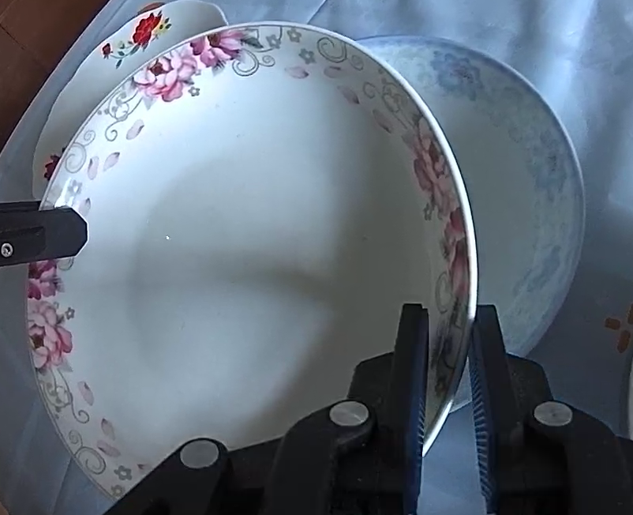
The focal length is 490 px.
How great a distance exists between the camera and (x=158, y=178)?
18.8 cm

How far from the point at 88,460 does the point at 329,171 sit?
13.5cm

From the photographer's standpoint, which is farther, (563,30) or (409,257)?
(563,30)

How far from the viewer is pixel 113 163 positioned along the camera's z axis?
18.6 cm

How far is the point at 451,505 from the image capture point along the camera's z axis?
0.163 m

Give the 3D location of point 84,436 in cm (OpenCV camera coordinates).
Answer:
(-8.8, 6.6, 15.5)

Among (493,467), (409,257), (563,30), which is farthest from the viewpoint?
(563,30)

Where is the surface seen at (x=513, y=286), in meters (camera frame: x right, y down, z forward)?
(0.073, 0.012, 0.171)

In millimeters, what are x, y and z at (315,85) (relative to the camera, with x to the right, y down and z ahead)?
(-2, -58, 160)

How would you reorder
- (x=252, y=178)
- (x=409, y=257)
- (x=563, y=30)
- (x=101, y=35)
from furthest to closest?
(x=101, y=35) > (x=563, y=30) > (x=252, y=178) > (x=409, y=257)

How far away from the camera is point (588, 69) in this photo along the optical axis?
0.198 m

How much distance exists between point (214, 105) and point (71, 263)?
0.087 metres

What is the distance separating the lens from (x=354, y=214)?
6.15 inches

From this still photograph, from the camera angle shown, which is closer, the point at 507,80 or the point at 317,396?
the point at 317,396

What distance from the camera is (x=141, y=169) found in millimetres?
188

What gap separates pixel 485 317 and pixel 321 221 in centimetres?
7.1

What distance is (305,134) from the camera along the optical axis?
0.166m

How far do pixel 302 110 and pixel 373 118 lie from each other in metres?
0.028

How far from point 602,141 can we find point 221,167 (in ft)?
0.537

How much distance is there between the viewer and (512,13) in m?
0.228

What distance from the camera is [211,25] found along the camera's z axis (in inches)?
11.30

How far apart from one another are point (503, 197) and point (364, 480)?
0.146m

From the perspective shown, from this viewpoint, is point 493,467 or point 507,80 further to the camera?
point 507,80
